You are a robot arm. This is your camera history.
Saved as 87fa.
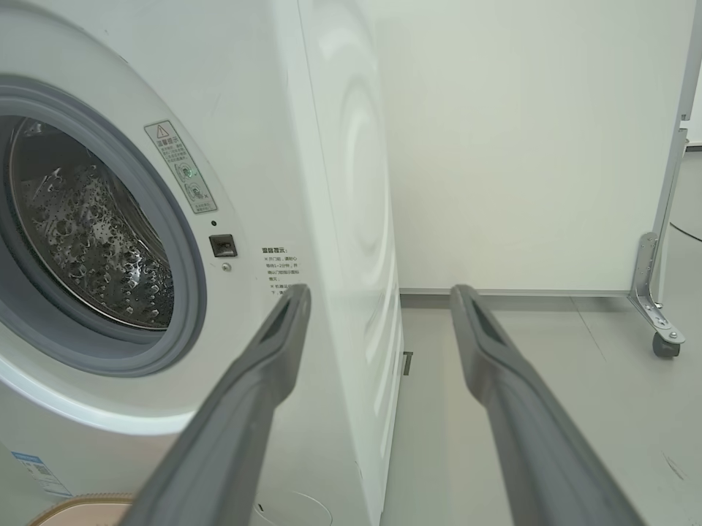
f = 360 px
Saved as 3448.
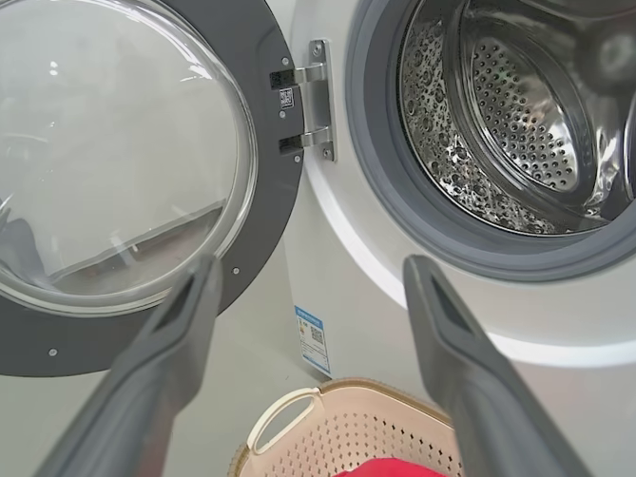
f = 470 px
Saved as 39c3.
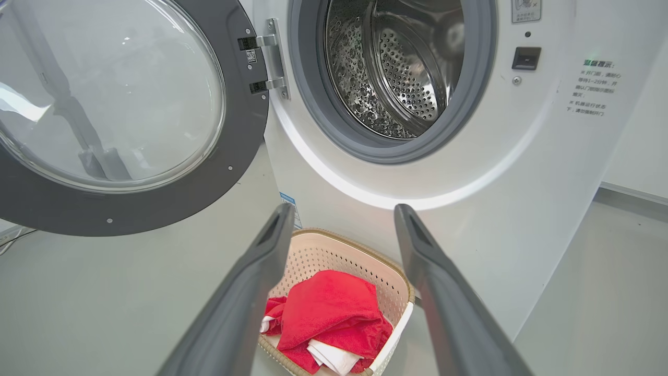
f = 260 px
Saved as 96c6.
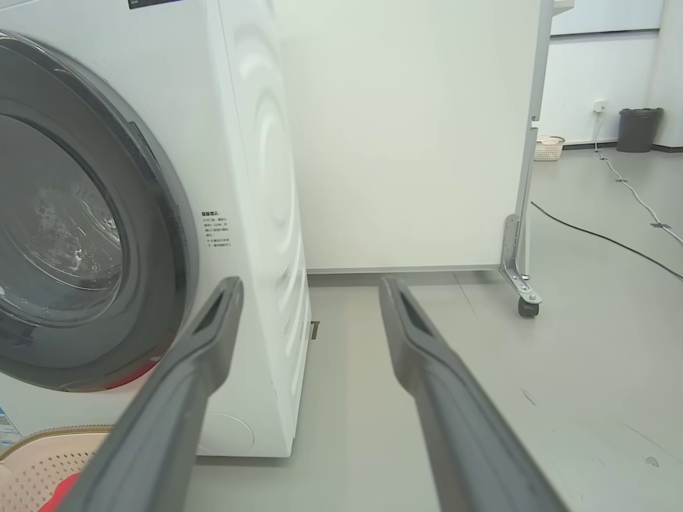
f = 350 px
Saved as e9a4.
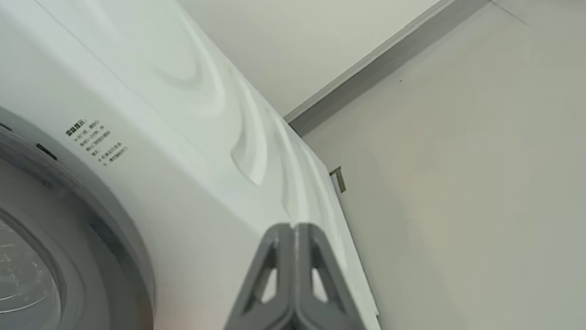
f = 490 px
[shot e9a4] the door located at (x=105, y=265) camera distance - 43.2 cm
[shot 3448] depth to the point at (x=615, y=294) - 37.6 cm
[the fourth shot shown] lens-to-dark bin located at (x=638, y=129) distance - 248.9 cm
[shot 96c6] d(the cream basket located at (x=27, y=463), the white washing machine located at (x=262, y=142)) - 59.5 cm
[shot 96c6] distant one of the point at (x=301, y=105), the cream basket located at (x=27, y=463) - the point at (x=301, y=105)
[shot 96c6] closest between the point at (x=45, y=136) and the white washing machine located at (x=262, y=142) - the point at (x=45, y=136)
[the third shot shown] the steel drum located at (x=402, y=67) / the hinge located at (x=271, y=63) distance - 37.1 cm
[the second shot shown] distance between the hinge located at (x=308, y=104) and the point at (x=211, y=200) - 16.8 cm
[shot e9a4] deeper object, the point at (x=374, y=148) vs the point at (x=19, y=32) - the point at (x=374, y=148)
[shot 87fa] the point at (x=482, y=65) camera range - 69.0 cm
